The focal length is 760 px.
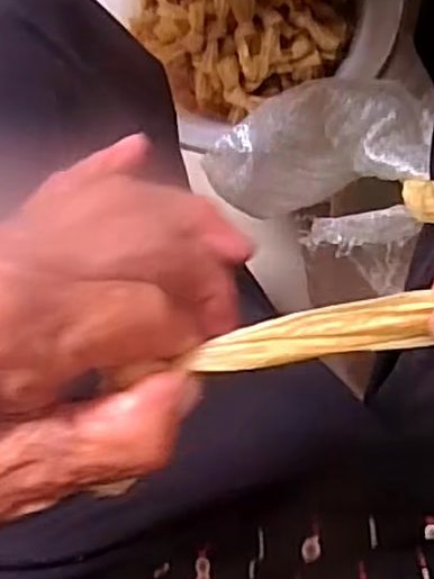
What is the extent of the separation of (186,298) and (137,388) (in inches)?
1.13

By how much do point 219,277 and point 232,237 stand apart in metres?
0.01

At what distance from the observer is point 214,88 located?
2.197 ft

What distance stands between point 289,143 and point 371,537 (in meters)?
0.27

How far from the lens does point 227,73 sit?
653mm

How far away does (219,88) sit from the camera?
0.67 meters

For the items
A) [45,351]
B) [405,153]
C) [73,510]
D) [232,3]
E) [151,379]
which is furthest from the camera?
[232,3]

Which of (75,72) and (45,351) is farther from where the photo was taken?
(75,72)

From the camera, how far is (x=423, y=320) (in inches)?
8.12

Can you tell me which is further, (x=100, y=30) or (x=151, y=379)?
(x=100, y=30)

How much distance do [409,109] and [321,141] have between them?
61 mm

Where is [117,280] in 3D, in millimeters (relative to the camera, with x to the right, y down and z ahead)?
(-26, -2, 195)

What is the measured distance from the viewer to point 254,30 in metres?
0.64

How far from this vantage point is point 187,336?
21.1cm

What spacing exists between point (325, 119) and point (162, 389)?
12.60 inches

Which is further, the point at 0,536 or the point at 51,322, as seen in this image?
the point at 0,536

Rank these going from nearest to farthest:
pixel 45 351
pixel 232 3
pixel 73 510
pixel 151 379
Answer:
pixel 45 351
pixel 151 379
pixel 73 510
pixel 232 3

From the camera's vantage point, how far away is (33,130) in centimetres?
35.1

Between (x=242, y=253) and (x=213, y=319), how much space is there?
0.076ft

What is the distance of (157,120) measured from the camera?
16.36 inches

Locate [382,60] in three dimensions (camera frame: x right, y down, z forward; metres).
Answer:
(0.120, -0.166, 0.534)

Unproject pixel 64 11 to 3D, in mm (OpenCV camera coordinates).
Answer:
(-76, -138, 367)

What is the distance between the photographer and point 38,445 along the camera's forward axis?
0.613ft
